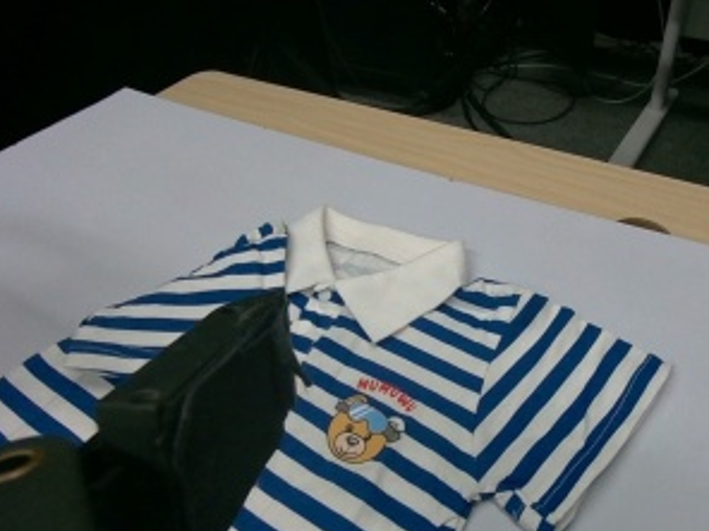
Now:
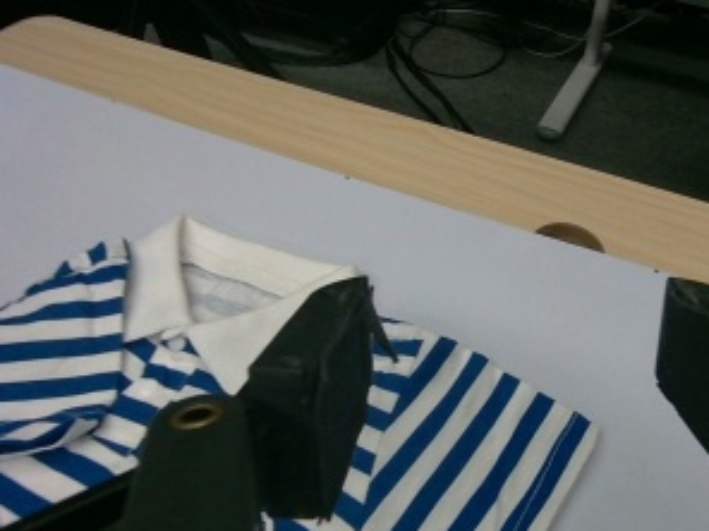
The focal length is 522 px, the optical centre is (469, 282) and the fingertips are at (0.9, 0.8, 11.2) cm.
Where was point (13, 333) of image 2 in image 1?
[209, 283]
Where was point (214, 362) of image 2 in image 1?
[356, 308]
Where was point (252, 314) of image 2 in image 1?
[383, 275]
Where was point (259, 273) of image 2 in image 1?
[385, 247]
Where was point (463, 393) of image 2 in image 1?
[554, 337]
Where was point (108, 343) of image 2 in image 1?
[275, 293]
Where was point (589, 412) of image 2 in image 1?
[663, 353]
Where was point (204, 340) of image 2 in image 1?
[347, 291]
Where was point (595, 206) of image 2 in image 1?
[664, 205]
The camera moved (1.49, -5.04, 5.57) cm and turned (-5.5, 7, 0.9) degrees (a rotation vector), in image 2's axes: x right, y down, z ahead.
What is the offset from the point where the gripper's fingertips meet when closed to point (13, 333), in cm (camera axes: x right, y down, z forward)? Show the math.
Match in image 1: (209, 283)
Lens distortion: small
Without the rotation = (209, 283) rotated by (5.5, -7, -0.9) degrees = (122, 236)
Parallax in x = 122 - 13 = 109 px
Pixels from centre = 122 - 469 = -347 px
Depth = (focal length * move right - pixels from centre * move ahead) / parallax = (522 * 1.49 - (-347) * 5.57) / 109 = (777.78 - (-1932.79)) / 109 = 2710.57 / 109 = 24.9 cm
Right of the camera: about -22.0 cm
Down from the camera: about 2.5 cm
From the fingertips = (right, down, depth) - fingertips = (-22.0, 2.5, 24.9) - (0.9, 0.8, 11.2) = (-22.9, 1.7, 13.7) cm
Is that point where the fingertips would close? no
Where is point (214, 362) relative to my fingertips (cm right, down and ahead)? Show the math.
Match in image 1: (356, 308)
Lens distortion: small
Without the rotation = (356, 308) rotated by (5.5, -7, -0.9) degrees = (287, 260)
Parallax in y = 260 - 362 = -102 px
Pixels from centre = 260 - 282 = -22 px
Depth = (focal length * move down - pixels from centre * move ahead) / parallax = (522 * (-5.04) - (-22) * 5.57) / (-102) = (-2630.88 - (-122.54)) / (-102) = -2508.34 / (-102) = 24.6 cm
Right of the camera = (x - centre x) * depth / focal length = (214 - 469) * 24.6 / 522 = -12.0 cm
Down from the camera = (y - centre y) * depth / focal length = (362 - 282) * 24.6 / 522 = 3.8 cm
From the fingertips = (right, down, depth) - fingertips = (-12.0, 3.8, 24.6) - (0.9, 0.8, 11.2) = (-12.9, 3.0, 13.4) cm
Is that point where the fingertips would close? no
